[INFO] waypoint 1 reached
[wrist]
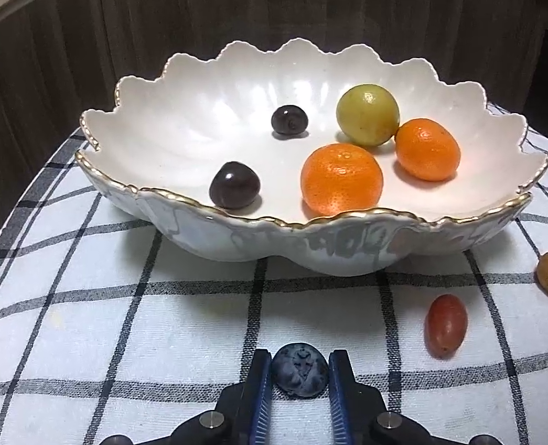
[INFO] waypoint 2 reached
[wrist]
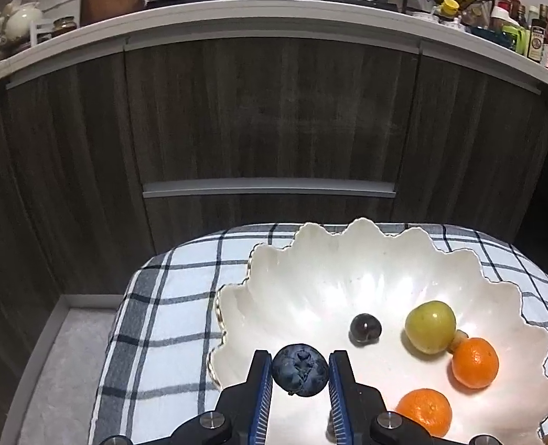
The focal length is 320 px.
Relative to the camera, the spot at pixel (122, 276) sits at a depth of 84.8 cm.
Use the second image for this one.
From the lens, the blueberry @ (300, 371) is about 10.8 cm away.
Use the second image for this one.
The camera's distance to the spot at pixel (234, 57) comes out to 57.4 cm.
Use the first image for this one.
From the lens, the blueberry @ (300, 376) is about 10.8 cm away.
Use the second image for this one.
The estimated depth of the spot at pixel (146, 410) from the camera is 21.2 cm.
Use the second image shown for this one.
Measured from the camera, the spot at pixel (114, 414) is 20.2 cm away.
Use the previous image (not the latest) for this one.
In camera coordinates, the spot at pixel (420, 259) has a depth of 16.3 cm.
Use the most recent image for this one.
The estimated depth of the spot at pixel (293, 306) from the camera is 29.3 cm.
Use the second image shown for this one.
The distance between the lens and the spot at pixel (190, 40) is 55.1 cm.
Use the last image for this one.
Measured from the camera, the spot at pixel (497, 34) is 58.8 cm away.
